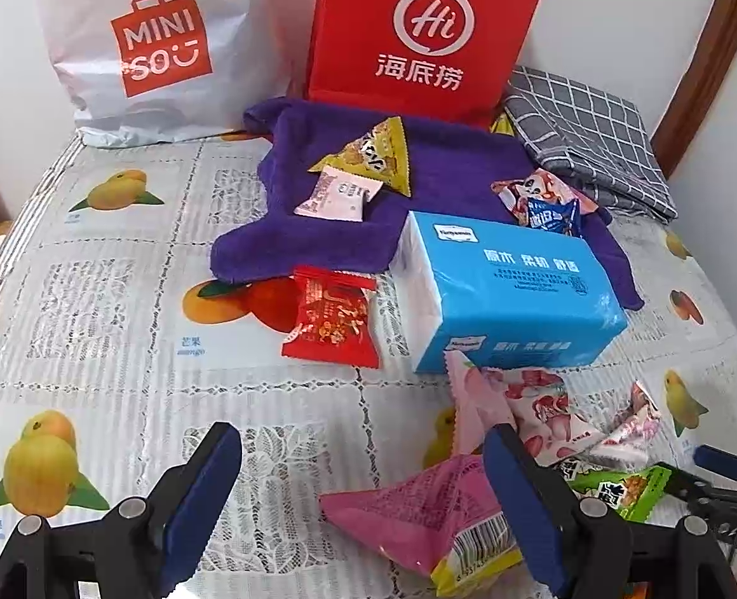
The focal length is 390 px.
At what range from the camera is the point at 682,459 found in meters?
0.226

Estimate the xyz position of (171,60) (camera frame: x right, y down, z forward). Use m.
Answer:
(-0.180, -0.227, 0.281)

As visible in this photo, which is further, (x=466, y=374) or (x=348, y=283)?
(x=348, y=283)

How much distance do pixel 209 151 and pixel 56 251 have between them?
0.181 meters

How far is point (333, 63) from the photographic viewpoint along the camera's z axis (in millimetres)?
357

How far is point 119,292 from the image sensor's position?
0.224 meters

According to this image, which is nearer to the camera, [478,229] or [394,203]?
[478,229]

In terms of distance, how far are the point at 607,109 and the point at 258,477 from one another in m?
0.707

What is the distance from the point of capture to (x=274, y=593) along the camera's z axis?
13.9cm

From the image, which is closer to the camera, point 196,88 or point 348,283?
point 348,283

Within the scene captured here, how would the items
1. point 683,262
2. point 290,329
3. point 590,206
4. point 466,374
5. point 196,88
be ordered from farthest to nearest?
point 683,262 → point 590,206 → point 196,88 → point 290,329 → point 466,374

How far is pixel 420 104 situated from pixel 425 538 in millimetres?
422

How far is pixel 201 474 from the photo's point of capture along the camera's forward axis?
0.263 ft

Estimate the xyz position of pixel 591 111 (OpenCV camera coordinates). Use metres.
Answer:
(0.361, -0.312, 0.508)

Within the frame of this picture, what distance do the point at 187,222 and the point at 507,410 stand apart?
10.39 inches

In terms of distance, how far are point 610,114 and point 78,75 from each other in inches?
29.35

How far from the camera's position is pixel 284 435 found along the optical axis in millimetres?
194

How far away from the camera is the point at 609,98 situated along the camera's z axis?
0.516m

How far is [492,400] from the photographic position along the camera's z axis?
0.197 m

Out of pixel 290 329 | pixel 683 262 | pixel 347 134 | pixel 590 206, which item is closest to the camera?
pixel 290 329

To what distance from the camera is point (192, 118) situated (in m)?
0.343

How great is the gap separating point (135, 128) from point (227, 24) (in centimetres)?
14.8

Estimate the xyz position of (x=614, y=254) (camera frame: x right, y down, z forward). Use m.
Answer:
(0.243, -0.048, 0.330)
